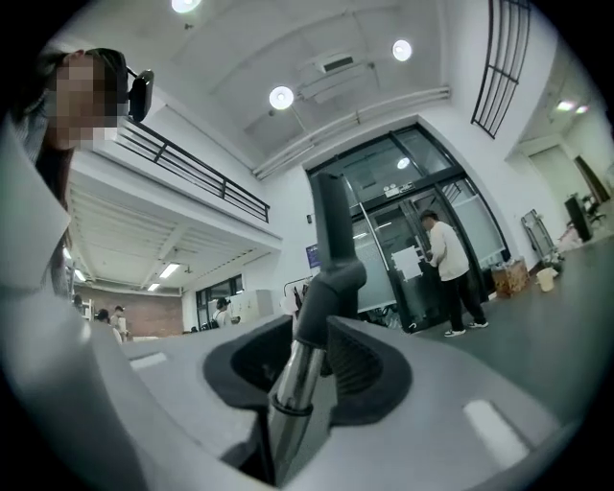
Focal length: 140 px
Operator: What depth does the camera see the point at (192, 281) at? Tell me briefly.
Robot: I'd estimate 482cm.
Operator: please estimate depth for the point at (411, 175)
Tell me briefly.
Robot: The depth is 278cm.
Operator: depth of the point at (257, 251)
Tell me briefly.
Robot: Looks like 352cm.
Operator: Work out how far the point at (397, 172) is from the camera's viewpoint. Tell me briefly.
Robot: Close to 294cm.
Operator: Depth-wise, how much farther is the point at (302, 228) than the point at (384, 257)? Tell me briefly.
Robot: 68cm, approximately.
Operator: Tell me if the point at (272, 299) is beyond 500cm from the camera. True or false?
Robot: false
